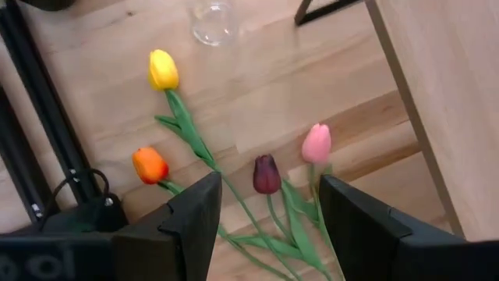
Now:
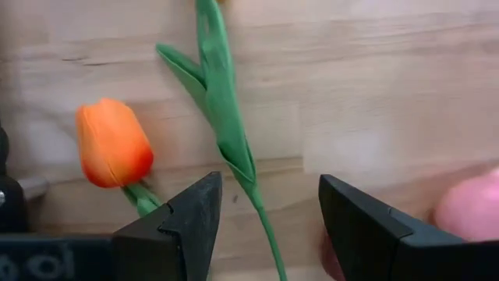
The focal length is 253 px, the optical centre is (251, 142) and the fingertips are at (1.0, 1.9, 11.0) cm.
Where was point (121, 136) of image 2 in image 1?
[152, 161]
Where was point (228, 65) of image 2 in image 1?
[186, 117]
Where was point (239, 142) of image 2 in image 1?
[202, 148]
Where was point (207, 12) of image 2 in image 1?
[172, 99]
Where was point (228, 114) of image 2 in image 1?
[193, 137]
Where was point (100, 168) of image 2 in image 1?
[149, 176]
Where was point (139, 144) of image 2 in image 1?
[161, 163]
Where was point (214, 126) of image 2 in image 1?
[190, 144]
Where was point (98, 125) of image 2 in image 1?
[143, 159]
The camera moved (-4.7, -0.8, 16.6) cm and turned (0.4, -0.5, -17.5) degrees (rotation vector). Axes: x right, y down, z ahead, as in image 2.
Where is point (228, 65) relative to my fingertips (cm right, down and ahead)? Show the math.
Match in image 1: (186, 117)
Lens distortion: small
Without the rotation = (186, 117) rotated by (-0.4, 0.5, 17.5) degrees = (199, 101)
Disparity in y = 101 - 65 = 36 px
Pixels from centre = 101 - 142 = -41 px
Depth = (focal length * move down - pixels from centre * move ahead) / disparity = (253 * (-0.8) - (-41) * 16.6) / 36 = (-202.4 - (-680.6)) / 36 = 478.2 / 36 = 13.3 cm
Right of the camera = (x - centre x) * depth / focal length = (228 - 251) * 13.3 / 253 = -1.2 cm
Down from the camera = (y - centre y) * depth / focal length = (65 - 142) * 13.3 / 253 = -4.0 cm
Offset = (right, down, depth) - fingertips = (-1.2, -4.0, 13.3) - (1.0, 1.9, 11.0) = (-2.2, -5.9, 2.3) cm
Between the fingers? no
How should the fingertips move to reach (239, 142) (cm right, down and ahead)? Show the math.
Match in image 1: (202, 148)
Lens distortion: small, but the parallax is too slight for a reliable depth
Depth ≈ 14.1 cm
Right of the camera = (x - centre x) * depth / focal length = (239 - 251) * 14.1 / 253 = -0.7 cm
Down from the camera = (y - centre y) * depth / focal length = (142 - 142) * 14.1 / 253 = 0.0 cm
Offset = (right, down, depth) - fingertips = (-0.7, 0.0, 14.1) - (1.0, 1.9, 11.0) = (-1.7, -1.9, 3.1) cm
Between the fingers? no
